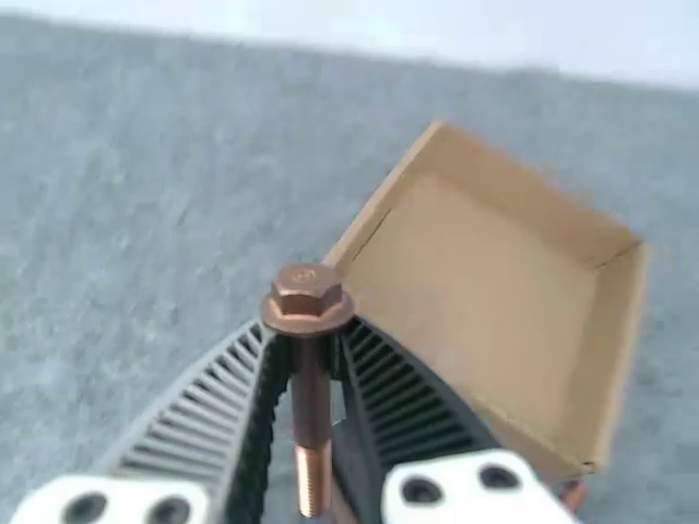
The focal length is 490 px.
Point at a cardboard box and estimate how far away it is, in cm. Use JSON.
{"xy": [508, 284], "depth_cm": 31.0}
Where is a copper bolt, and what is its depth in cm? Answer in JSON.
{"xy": [307, 306], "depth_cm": 10.7}
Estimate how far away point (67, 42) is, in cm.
34.5
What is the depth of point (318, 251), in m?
0.295
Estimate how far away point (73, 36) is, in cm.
34.9
